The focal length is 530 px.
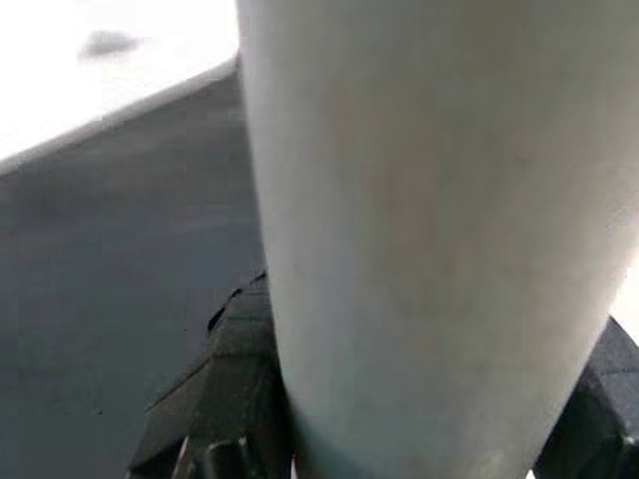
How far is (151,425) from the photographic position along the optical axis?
0.063 meters

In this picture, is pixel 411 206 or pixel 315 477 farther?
pixel 315 477

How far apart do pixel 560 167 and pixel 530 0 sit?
0.014 meters

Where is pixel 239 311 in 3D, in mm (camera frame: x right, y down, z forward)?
(-11, 10, 76)

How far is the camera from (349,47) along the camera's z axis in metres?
0.041

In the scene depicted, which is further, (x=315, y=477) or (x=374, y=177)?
(x=315, y=477)

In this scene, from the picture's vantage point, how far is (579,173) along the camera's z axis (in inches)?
1.68

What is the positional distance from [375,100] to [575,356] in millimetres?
34

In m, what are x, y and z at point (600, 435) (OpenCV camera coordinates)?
(0.032, 0.022, 0.059)

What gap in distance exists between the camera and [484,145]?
0.042 metres

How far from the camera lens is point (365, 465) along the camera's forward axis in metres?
0.062

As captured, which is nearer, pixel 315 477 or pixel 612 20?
pixel 612 20

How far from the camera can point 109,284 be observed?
23.1 centimetres

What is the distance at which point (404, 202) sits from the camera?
4.7 cm

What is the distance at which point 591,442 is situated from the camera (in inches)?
2.39

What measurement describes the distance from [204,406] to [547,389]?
38 mm

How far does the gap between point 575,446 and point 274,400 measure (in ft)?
0.122

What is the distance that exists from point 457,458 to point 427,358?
0.015m

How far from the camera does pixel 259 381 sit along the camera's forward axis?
65 millimetres

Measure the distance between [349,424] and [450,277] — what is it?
21 millimetres

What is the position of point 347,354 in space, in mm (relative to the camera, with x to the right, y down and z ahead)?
(3, 12, 54)
